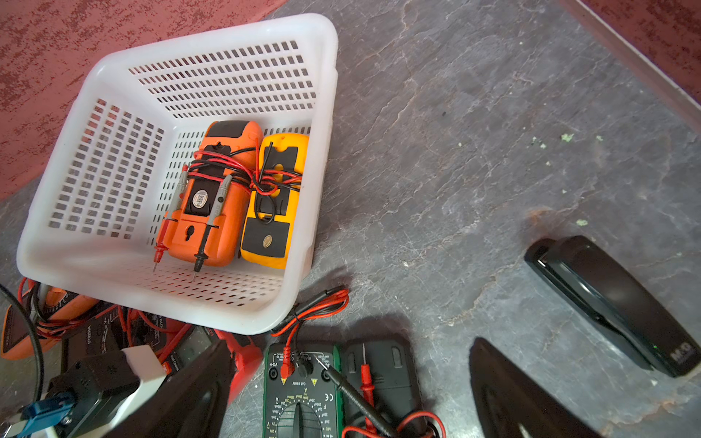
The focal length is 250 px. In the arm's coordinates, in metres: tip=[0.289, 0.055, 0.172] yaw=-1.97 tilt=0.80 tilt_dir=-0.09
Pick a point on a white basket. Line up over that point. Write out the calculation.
White basket: pixel (256, 72)
Where the gripper would land: (397, 318)
Offset right in the image ≈ -0.134 m
Offset up in the image ≈ 0.243 m
Image right, in the arm's axes = (cos(yaw), sin(yaw)) = (cos(-1.97), sin(-1.97)) = (-0.389, -0.921)
Image up, in the arm's axes = (-sin(yaw), cos(yaw)) = (0.921, -0.389)
Move = offset right · image right + offset up · image up = -0.134 · (-0.389, -0.921) + 0.243 · (0.921, -0.389) = (0.276, 0.029) m
New position = tip + move = (0.289, 0.055) + (0.276, 0.029) = (0.565, 0.084) m
Distance to move = √(0.276² + 0.029²) = 0.278 m
Lined up already (within 0.02 m)? 0.278 ≥ 0.02, so no
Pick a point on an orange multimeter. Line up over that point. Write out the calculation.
Orange multimeter: pixel (232, 137)
Where the gripper would land: (397, 318)
Offset right in the image ≈ -0.177 m
Offset up in the image ≈ 0.186 m
Image right, in the arm's axes = (cos(yaw), sin(yaw)) = (cos(-1.97), sin(-1.97)) = (-0.389, -0.921)
Image up, in the arm's axes = (-sin(yaw), cos(yaw)) = (0.921, -0.389)
Move = offset right · image right + offset up · image up = -0.177 · (-0.389, -0.921) + 0.186 · (0.921, -0.389) = (0.240, 0.091) m
New position = tip + move = (0.289, 0.055) + (0.240, 0.091) = (0.529, 0.146) m
Distance to move = √(0.240² + 0.091²) = 0.257 m
Lined up already (within 0.02 m)? 0.257 ≥ 0.02, so no
